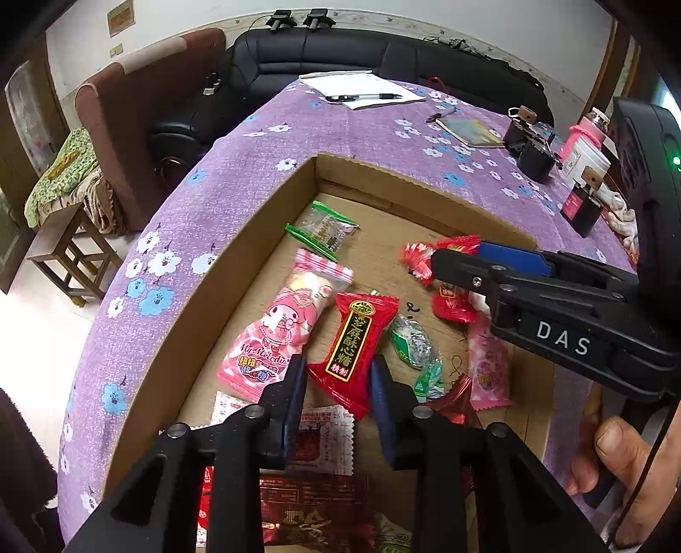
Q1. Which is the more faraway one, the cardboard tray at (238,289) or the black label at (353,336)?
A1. cardboard tray

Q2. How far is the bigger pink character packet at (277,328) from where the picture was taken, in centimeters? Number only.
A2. 13.5

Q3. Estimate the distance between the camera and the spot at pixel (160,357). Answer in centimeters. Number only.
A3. 10.6

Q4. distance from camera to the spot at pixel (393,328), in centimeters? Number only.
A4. 14.6

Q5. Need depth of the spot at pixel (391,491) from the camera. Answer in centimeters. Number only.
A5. 11.0

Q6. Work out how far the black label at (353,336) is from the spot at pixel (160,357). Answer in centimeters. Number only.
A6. 10.1

